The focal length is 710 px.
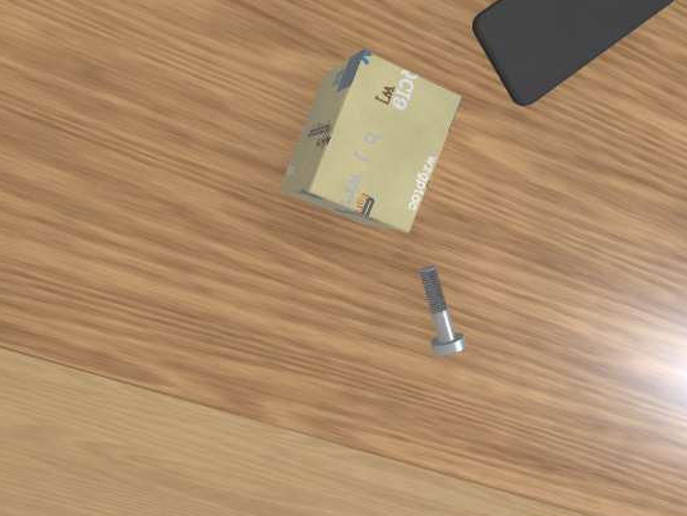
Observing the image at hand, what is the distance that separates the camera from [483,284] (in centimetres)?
50.1

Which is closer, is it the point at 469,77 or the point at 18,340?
the point at 18,340

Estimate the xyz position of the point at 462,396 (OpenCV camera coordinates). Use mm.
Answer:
(84, 98, 506)

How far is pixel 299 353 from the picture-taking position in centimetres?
47.3

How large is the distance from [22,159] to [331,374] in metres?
0.236

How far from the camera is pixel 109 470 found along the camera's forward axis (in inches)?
51.61

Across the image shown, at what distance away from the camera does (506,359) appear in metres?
0.511

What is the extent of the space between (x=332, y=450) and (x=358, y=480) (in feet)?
0.285

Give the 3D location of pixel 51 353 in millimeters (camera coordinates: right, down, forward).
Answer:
(-179, 58, 433)

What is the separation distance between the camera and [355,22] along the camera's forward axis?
0.459 m

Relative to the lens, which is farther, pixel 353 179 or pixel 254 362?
pixel 254 362

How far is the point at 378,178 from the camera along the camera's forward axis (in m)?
0.378

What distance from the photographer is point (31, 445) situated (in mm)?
1271

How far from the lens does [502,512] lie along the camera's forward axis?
152.9 centimetres

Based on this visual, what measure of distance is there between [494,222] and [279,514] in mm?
1074

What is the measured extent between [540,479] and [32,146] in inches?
16.38
